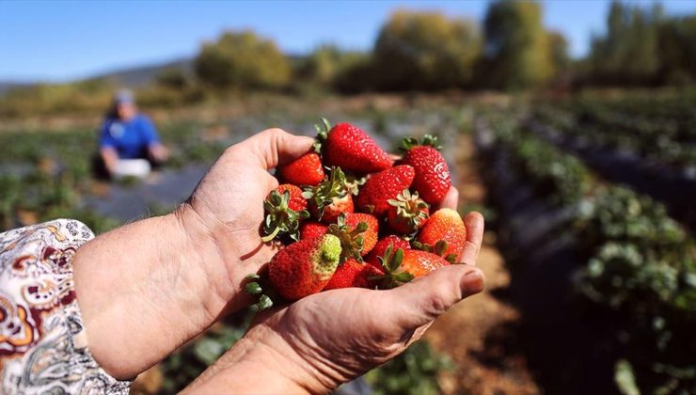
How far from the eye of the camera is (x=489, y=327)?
16.1ft

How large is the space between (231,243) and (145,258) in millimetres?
348

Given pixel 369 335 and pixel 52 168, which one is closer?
pixel 369 335

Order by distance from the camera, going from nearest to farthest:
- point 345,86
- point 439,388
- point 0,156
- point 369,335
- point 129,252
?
point 369,335 → point 129,252 → point 439,388 → point 0,156 → point 345,86

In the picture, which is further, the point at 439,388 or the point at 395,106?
the point at 395,106

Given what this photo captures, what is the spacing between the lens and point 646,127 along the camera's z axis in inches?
497

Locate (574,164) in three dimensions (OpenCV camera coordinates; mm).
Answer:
(3764, -556, 8266)

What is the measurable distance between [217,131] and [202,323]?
24.4 m

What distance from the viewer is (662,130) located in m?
11.7

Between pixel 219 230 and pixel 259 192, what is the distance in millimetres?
237

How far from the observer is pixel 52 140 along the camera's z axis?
2127 centimetres

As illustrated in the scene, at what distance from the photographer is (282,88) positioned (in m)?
56.6

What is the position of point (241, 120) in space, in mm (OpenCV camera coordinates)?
(-6799, -4882, 31641)

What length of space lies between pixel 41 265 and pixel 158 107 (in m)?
49.9

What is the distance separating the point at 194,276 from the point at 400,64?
182 feet

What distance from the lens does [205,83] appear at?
2162 inches

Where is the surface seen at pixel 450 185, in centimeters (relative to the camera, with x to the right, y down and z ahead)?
(48, -6, 236)

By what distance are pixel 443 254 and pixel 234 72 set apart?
57.8 meters

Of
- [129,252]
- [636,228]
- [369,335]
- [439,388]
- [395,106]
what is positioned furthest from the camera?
[395,106]

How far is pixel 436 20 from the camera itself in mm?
58156

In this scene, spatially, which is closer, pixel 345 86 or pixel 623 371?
pixel 623 371

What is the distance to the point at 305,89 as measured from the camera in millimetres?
53406

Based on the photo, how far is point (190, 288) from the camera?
6.82 ft
